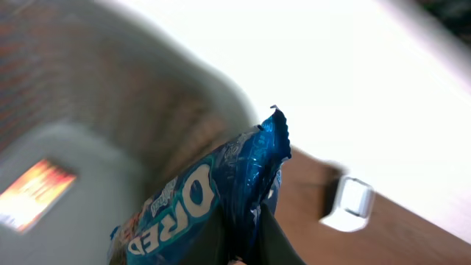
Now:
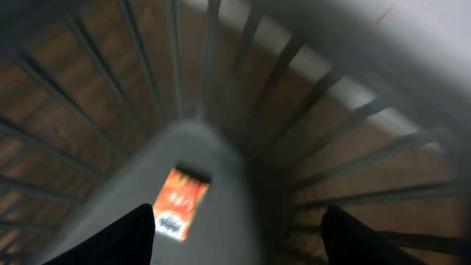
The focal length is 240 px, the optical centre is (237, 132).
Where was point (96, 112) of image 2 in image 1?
out of view
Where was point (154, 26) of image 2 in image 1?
out of view
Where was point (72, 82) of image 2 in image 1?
out of view
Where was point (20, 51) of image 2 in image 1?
out of view
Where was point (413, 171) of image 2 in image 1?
[214, 122]
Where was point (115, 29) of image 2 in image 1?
out of view
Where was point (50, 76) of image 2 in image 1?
out of view
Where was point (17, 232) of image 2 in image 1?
out of view
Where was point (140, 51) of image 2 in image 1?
out of view
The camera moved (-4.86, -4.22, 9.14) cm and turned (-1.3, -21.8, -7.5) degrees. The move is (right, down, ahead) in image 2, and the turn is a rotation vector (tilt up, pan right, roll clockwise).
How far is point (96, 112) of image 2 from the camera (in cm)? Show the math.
Same point in image 1: out of view, so can't triangulate
Depth by eye ≈ 21.5 cm
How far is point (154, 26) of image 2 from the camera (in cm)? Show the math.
Same point in image 1: out of view, so can't triangulate
Depth by eye ≈ 20.4 cm
